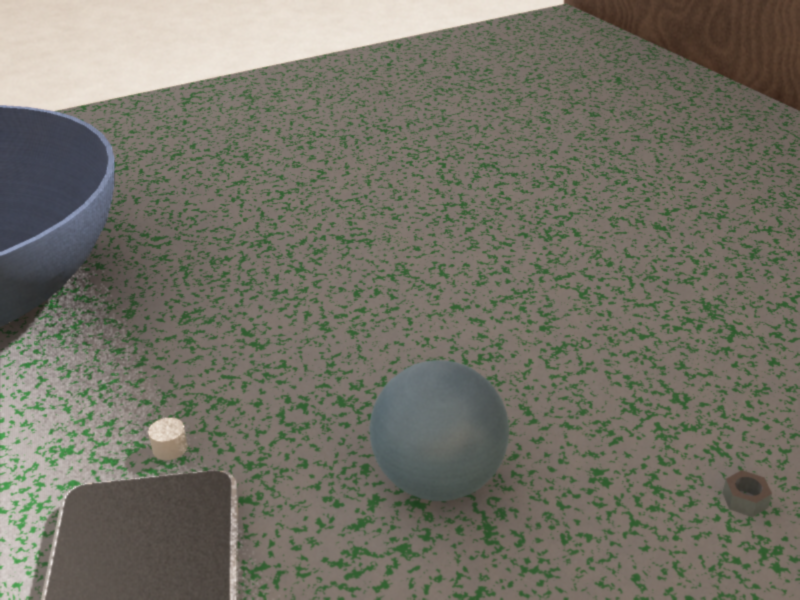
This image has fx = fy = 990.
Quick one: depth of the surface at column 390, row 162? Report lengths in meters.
0.661
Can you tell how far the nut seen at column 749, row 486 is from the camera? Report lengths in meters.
0.408
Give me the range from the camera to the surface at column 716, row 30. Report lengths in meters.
0.774
